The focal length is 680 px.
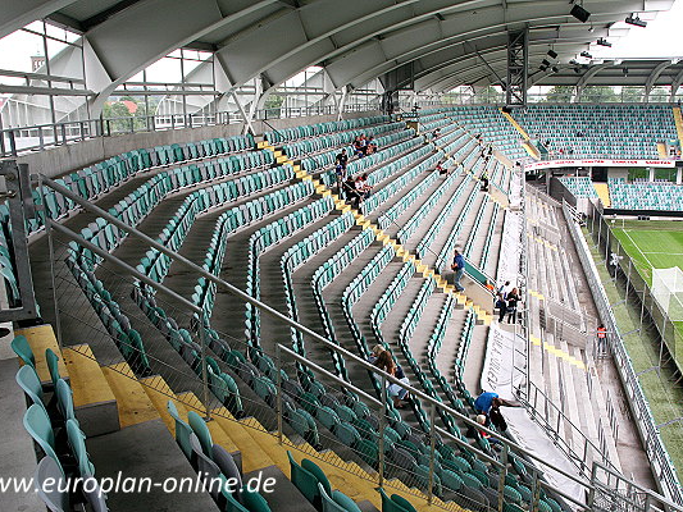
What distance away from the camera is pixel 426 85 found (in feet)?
125

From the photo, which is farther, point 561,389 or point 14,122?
point 561,389

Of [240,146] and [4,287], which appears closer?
[4,287]

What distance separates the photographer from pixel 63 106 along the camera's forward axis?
11.7 m

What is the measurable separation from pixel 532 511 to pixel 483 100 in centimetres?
4383

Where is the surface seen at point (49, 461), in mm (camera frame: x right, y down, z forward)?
(-984, 692, 2292)

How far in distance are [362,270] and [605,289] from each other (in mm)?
12902

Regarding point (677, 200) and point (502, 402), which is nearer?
point (502, 402)

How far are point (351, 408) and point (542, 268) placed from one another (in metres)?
16.9

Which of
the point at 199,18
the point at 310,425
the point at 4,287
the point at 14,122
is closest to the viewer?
the point at 4,287

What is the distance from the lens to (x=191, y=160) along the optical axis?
13535 millimetres

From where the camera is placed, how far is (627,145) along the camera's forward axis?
148 feet

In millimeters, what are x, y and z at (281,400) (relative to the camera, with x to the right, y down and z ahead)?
(-399, 953, 4513)

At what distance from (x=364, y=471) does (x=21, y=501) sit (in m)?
3.02

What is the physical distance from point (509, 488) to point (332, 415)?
1993mm

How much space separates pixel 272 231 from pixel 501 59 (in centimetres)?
3040

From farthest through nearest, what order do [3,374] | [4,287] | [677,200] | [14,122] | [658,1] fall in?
[677,200], [658,1], [14,122], [4,287], [3,374]

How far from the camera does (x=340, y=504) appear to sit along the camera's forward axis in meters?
3.49

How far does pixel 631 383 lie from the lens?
13499mm

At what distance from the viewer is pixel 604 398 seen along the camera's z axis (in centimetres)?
1348

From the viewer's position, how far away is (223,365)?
212 inches

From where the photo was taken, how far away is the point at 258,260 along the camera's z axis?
1030 cm

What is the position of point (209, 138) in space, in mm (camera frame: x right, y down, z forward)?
(-3021, -2683, 15605)
